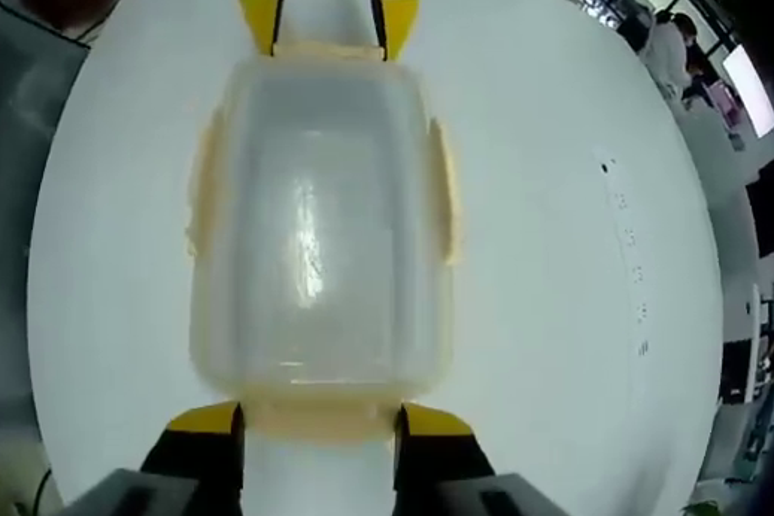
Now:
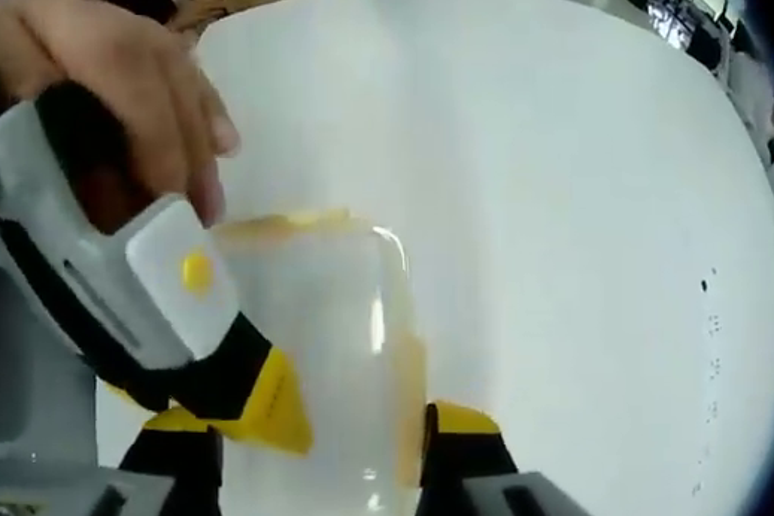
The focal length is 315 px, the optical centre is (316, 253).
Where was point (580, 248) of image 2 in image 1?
[480, 115]
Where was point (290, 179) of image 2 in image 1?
[229, 61]
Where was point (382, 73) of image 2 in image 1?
out of view
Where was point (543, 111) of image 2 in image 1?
[446, 28]
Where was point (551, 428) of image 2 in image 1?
[484, 249]
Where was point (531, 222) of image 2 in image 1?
[436, 93]
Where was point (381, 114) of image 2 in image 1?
[308, 19]
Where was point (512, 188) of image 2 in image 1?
[418, 71]
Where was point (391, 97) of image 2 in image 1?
[317, 9]
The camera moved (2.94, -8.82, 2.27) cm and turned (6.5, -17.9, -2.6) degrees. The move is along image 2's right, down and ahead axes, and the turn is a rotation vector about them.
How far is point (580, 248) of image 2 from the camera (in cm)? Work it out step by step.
Same point in image 1: (480, 115)
Lens distortion: too large to triangulate
Estimated depth: about 16.9 cm
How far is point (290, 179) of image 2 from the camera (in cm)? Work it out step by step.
Same point in image 1: (229, 61)
Lens distortion: too large to triangulate
Estimated depth: about 24.8 cm
